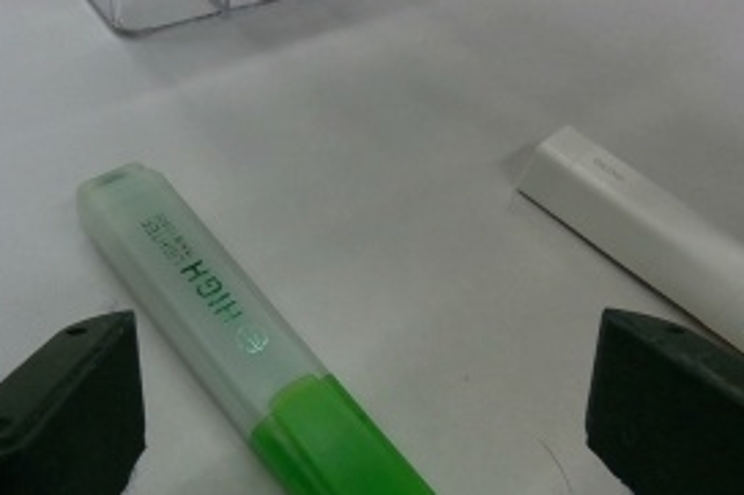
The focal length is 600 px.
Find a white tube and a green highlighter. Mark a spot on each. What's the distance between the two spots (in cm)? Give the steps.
White tube: at (668, 247), depth ≈ 17.0 cm
Green highlighter: at (269, 370), depth ≈ 13.4 cm
Difference in the image plane ≈ 11.6 cm
Depth difference = 17.0 - 13.4 = 3.6 cm
Distance = √(difference in the image plane² + depth difference²) = √(11.6² + 3.6²) = 12.1 cm
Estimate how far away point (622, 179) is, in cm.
17.9
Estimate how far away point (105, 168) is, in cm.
17.7
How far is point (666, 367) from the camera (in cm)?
7.8
